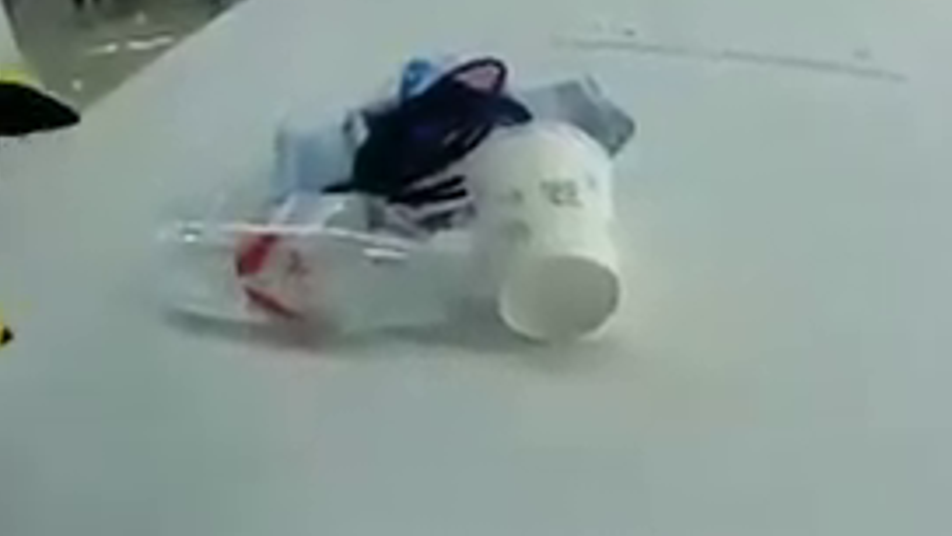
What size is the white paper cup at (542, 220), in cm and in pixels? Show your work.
Physical size ≈ 10.2 cm
Opposite edges: (534, 123), (553, 340)
Size in the image = √((553 − 534)² + (340 − 123)²) = 218 px
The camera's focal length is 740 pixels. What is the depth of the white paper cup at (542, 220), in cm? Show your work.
Distance = focal length × physical size / size in the image = 740 × 10.2 / 218 = 34.6 cm
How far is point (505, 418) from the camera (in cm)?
29.7
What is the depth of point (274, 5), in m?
0.769
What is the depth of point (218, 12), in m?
3.306
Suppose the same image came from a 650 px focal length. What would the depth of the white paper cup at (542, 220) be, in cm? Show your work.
Distance = focal length × physical size / size in the image = 650 × 10.2 / 218 = 30.4 cm
